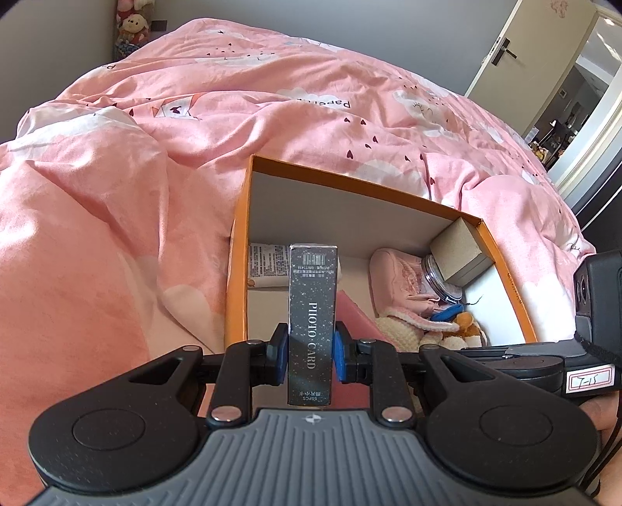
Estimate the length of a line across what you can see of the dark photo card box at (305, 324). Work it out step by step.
Physical size ≈ 2.3 cm
Opposite edges: (288, 324), (334, 325)
Size in pixels = √((334 - 288)² + (325 - 324)²) = 46 px
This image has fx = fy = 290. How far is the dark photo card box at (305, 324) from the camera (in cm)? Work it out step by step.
Distance = focal length × physical size / size in pixels = 290 × 2.3 / 46 = 14.5 cm
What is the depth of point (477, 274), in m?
0.320
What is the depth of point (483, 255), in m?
0.290
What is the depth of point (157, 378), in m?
0.076
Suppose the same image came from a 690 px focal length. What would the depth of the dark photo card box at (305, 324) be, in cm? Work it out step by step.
Distance = focal length × physical size / size in pixels = 690 × 2.3 / 46 = 34.5 cm
